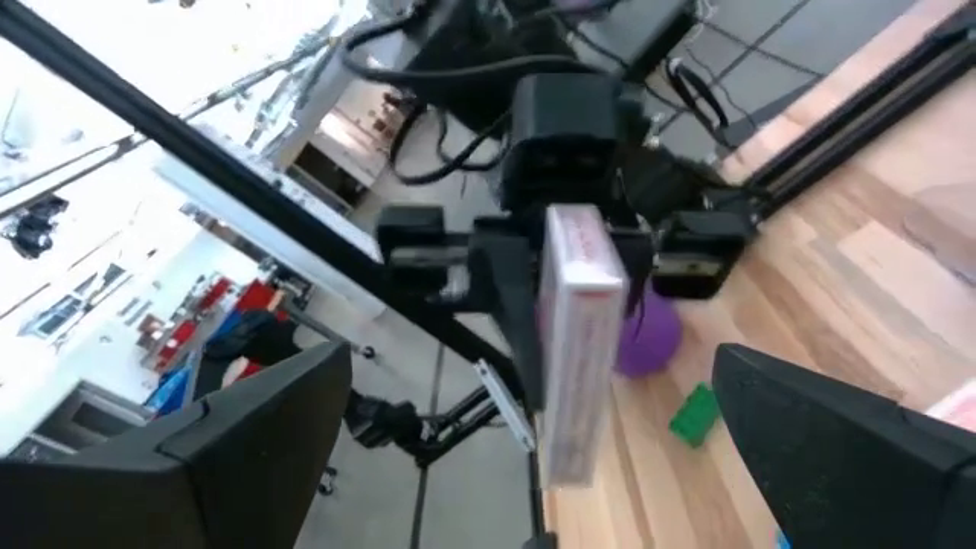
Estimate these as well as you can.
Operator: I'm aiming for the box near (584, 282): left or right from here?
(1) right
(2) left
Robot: (1)
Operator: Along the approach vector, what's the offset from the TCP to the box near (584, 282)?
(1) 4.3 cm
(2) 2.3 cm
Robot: (1)
